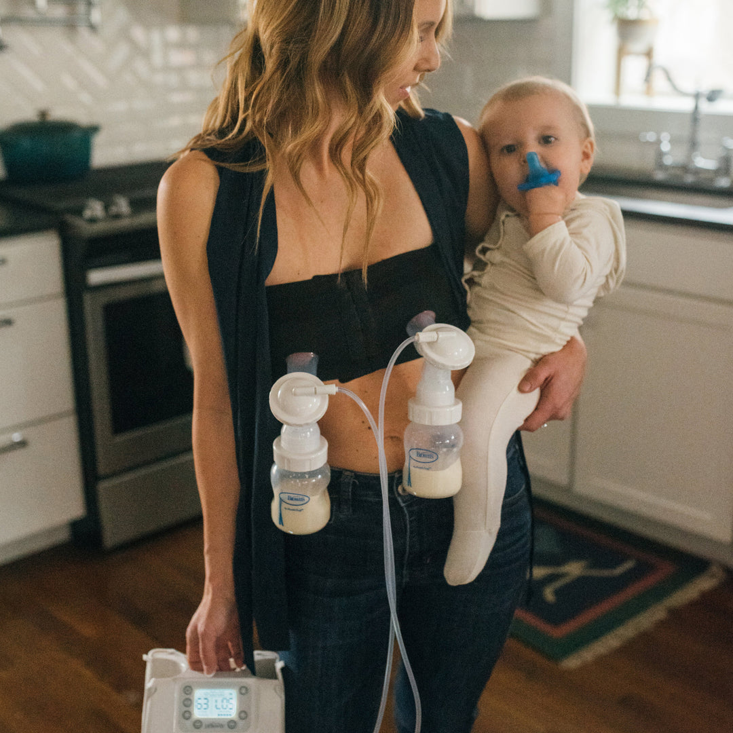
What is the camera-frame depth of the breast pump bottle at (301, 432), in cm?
90.5
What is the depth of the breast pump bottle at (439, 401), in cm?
93.0
